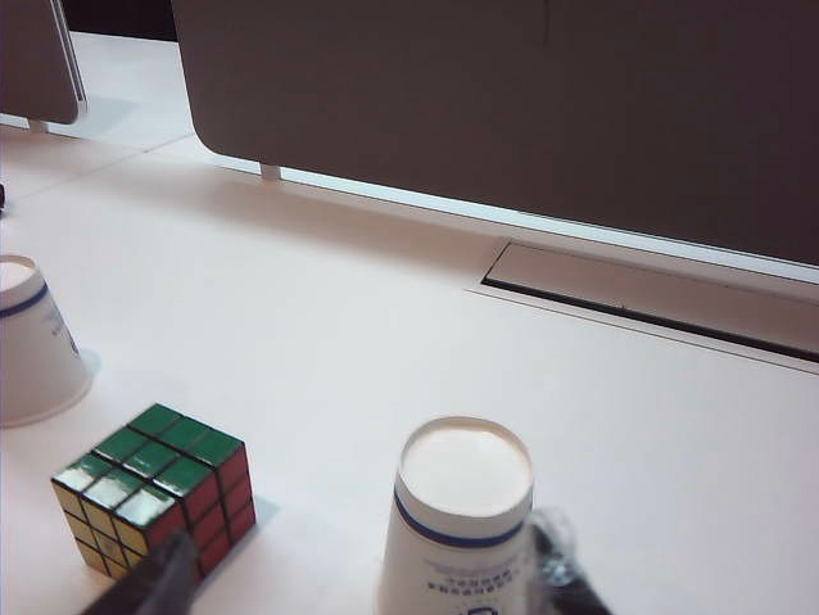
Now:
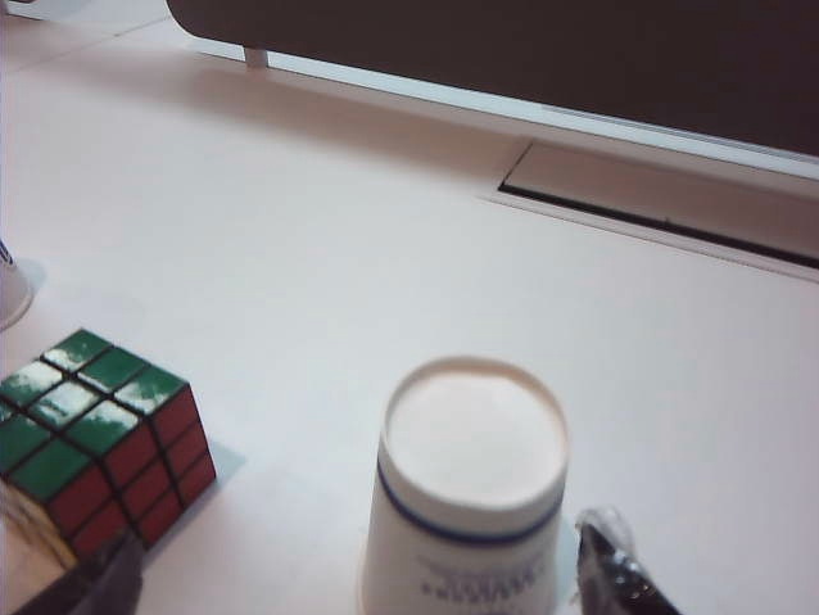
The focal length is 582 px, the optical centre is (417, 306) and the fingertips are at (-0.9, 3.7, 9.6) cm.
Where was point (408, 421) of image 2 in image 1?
[417, 462]
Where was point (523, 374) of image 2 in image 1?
[499, 428]
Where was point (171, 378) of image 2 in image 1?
[230, 438]
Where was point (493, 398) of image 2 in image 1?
[478, 445]
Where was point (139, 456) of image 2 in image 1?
[207, 499]
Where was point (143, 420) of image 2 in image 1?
[212, 470]
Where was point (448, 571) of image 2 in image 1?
[448, 570]
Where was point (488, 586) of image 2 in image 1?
[477, 581]
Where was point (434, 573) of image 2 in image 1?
[437, 571]
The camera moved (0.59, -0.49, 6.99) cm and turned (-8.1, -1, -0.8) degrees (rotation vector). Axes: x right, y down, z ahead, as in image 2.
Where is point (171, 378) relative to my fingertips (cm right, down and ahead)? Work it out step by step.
Same point in image 1: (230, 438)
Lens distortion: small
Without the rotation = (230, 438) rotated by (8.1, 1, 0.8) degrees = (244, 351)
Shift in x = 244 - 171 = 73 px
Pixels from centre = 244 - 417 = -173 px
Depth = (focal length * move right - pixels from centre * move ahead) / shift = (582 * 0.59 - (-173) * 6.99) / 73 = (343.38 - (-1209.27)) / 73 = 1552.65 / 73 = 21.3 cm
Right of the camera = (x - centre x) * depth / focal length = (171 - 417) * 21.3 / 582 = -9.0 cm
Down from the camera = (y - centre y) * depth / focal length = (378 - 306) * 21.3 / 582 = 2.6 cm
From the fingertips = (right, down, depth) - fingertips = (-9.0, 2.6, 21.3) - (-0.9, 3.7, 9.6) = (-8.1, -1.1, 11.7) cm
Between the fingers? no
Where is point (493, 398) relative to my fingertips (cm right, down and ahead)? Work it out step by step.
Same point in image 1: (478, 445)
Lens distortion: small
Without the rotation = (478, 445) rotated by (8.1, 1, 0.8) degrees = (485, 361)
Shift in y = 361 - 398 = -37 px
Pixels from centre = 361 - 306 = 55 px
Depth = (focal length * move down - pixels from centre * move ahead) / shift = (582 * (-0.49) - 55 * 6.99) / (-37) = (-285.18 - 384.45) / (-37) = -669.63 / (-37) = 18.1 cm
Right of the camera = (x - centre x) * depth / focal length = (493 - 417) * 18.1 / 582 = 2.4 cm
Down from the camera = (y - centre y) * depth / focal length = (398 - 306) * 18.1 / 582 = 2.9 cm
From the fingertips = (right, down, depth) - fingertips = (2.4, 2.9, 18.1) - (-0.9, 3.7, 9.6) = (3.3, -0.8, 8.5) cm
Between the fingers? no
